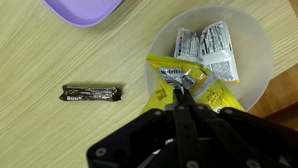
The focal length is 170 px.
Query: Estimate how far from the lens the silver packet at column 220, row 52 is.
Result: 12.1 inches
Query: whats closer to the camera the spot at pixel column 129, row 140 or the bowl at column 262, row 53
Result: The spot at pixel column 129, row 140
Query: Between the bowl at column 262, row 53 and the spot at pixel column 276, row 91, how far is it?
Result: 41.5 inches
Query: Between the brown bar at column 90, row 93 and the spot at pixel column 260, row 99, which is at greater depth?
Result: The spot at pixel column 260, row 99
